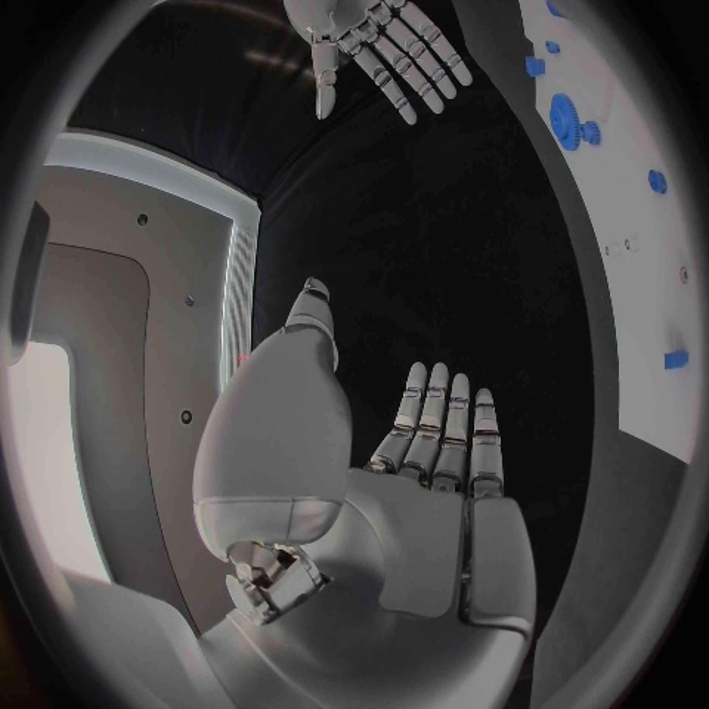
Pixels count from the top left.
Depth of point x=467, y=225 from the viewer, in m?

0.500

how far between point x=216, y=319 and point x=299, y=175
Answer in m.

0.942

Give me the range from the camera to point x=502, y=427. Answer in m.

0.427

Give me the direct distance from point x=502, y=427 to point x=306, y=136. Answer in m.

1.625

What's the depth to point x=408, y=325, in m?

0.611

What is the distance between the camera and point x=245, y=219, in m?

1.272

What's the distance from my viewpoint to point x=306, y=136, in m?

1.014

